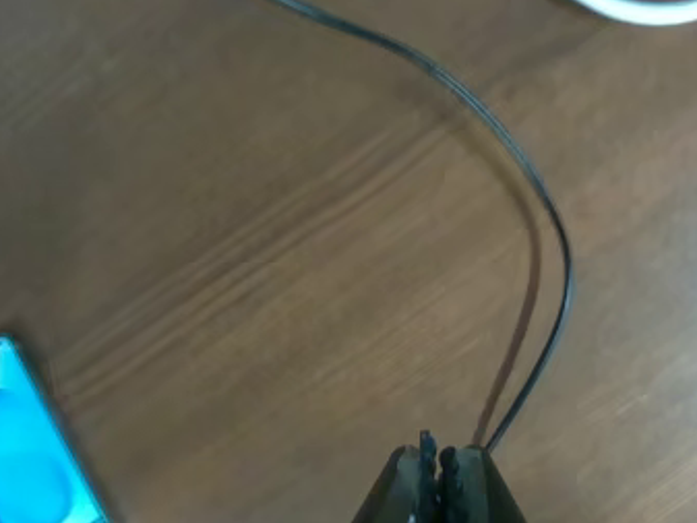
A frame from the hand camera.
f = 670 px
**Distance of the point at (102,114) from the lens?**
About 44.4 cm.

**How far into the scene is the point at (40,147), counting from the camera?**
About 45.6 cm.

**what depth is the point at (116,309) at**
About 44.1 cm.

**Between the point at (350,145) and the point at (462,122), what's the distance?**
About 6.7 cm.

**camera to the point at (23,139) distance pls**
About 46.0 cm.

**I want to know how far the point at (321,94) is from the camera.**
About 40.3 cm.

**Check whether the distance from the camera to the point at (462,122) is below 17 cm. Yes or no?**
No.

